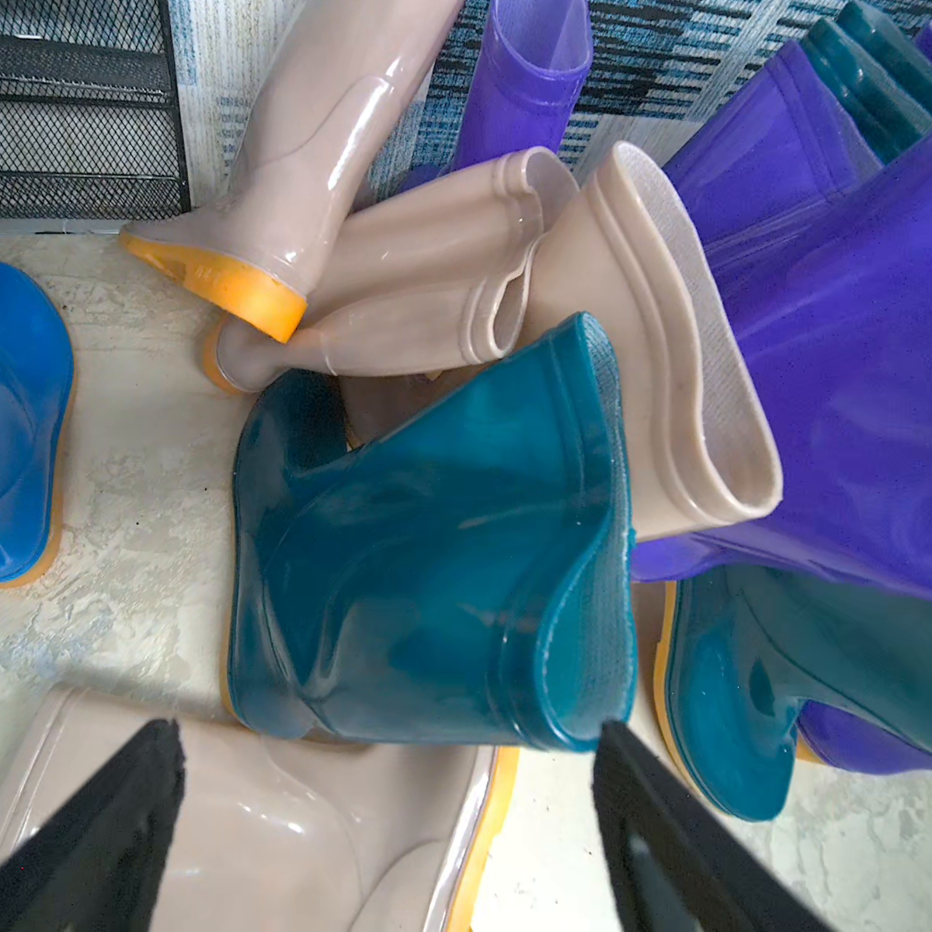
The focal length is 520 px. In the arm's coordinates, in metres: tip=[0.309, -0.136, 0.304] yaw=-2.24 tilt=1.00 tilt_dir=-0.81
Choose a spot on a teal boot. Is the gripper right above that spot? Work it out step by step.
Teal boot: at (437, 548)
Where the gripper would land: (294, 765)
Error right in the picture ≈ 0.042 m
Error up in the picture ≈ 0.074 m
Picture right, in the arm's axes = (cos(yaw), sin(yaw)) = (cos(-2.24), sin(-2.24)) = (-0.620, -0.784)
Picture up, in the arm's axes = (-sin(yaw), cos(yaw)) = (0.784, -0.620)
Move = error right × picture right + error up × picture up = 0.042 × (-0.620, -0.784) + 0.074 × (0.784, -0.620) = (0.032, -0.079) m
Goal = tip + move = (0.309, -0.136) + (0.032, -0.079) = (0.341, -0.215) m
Distance to move = √(0.032² + (-0.079)²) = 0.085 m
Lined up (within 0.02 m)? 0.085 ≥ 0.02, so no
